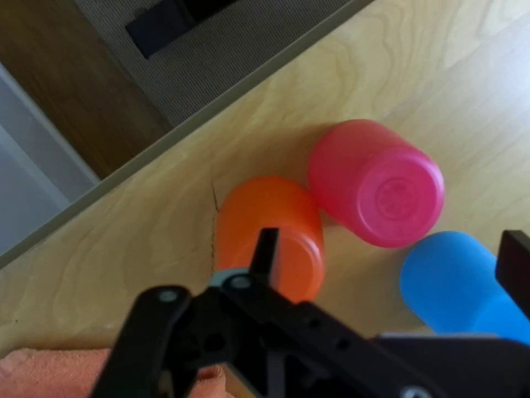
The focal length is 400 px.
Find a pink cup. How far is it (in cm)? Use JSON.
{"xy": [376, 181], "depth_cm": 20.5}
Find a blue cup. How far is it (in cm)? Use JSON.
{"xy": [455, 296], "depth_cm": 25.5}
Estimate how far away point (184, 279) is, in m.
0.299
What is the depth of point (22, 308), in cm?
28.9
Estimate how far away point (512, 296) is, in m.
0.149
